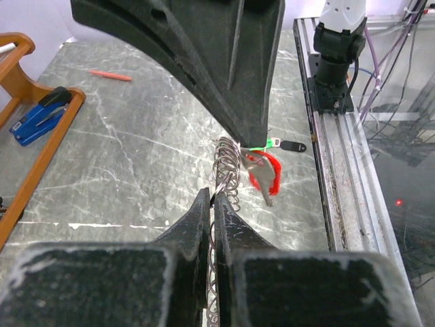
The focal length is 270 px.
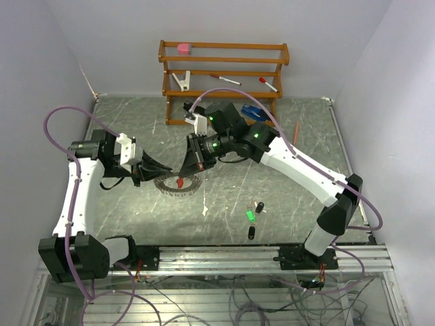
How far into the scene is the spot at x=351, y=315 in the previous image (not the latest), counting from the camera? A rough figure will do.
Close to 3 cm.
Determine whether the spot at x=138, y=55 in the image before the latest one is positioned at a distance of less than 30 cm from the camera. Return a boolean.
False
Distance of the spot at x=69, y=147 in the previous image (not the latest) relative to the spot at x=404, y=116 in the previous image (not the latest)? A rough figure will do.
Approximately 105 cm.
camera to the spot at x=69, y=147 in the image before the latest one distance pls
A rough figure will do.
Around 57 cm.
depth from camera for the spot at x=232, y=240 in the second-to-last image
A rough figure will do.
Roughly 8 cm from the viewpoint.
